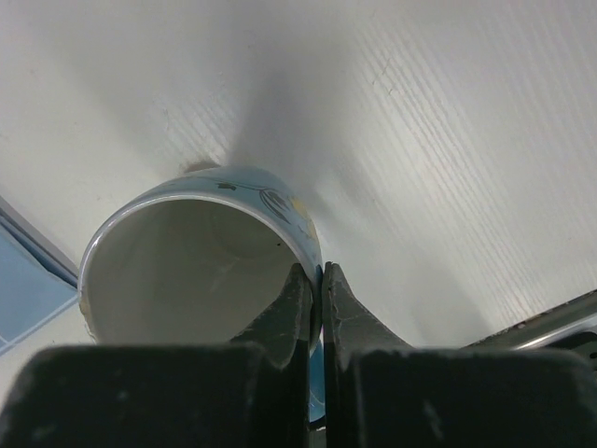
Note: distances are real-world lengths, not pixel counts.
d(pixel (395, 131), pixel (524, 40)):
80 mm.
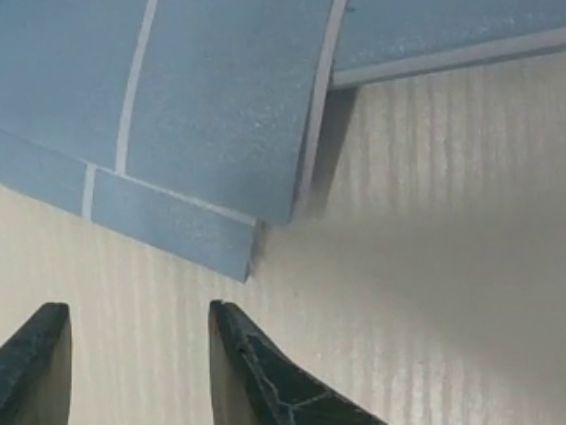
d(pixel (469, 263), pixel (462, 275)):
3 mm.
